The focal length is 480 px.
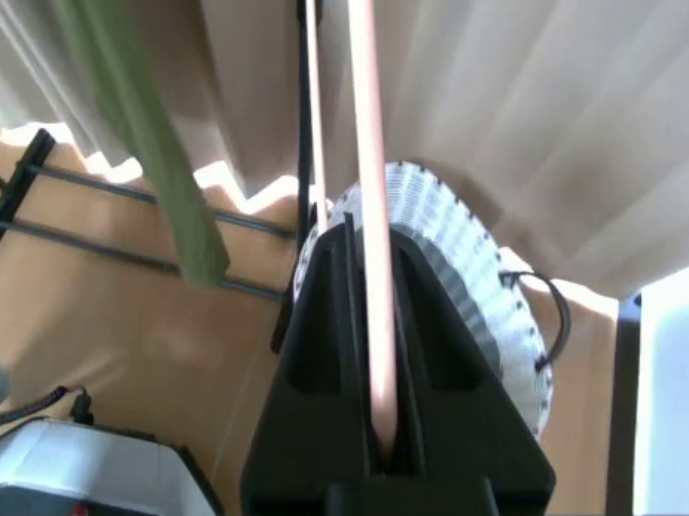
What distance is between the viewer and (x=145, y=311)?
43.04 inches

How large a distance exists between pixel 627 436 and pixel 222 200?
44.31 inches

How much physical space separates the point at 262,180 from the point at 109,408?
0.624 metres

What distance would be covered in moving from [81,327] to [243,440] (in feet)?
1.468

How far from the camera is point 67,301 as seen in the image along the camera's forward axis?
1.085 meters

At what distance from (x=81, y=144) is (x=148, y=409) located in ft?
2.156

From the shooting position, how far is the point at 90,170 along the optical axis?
1182 millimetres

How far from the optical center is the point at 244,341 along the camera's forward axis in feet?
3.586

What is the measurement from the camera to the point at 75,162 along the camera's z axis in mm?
1185

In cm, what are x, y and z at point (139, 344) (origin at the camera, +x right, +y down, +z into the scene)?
(-46.1, 19.5, 106.8)

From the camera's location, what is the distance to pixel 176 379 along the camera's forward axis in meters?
1.051

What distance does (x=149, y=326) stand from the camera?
1083 millimetres

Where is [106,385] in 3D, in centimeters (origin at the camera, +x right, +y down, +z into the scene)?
(-52.0, 28.0, 103.3)

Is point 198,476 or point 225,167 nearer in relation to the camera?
point 198,476

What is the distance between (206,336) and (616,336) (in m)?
1.012

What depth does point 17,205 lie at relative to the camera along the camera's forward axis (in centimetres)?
113.9

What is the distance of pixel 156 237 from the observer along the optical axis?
1.143 meters

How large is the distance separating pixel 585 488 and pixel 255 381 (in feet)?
2.604

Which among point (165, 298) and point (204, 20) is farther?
point (165, 298)

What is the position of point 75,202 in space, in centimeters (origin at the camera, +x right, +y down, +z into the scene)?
(-65.3, -13.3, 114.8)
